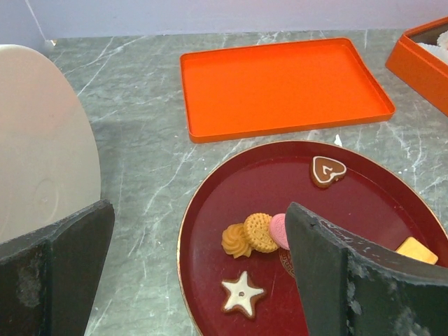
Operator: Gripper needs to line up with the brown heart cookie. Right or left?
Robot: right
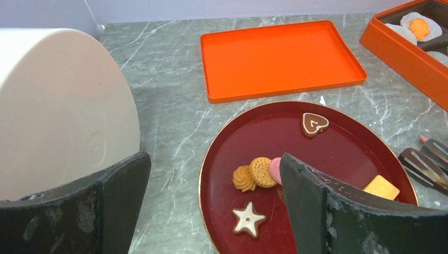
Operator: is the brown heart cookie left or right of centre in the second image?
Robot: right
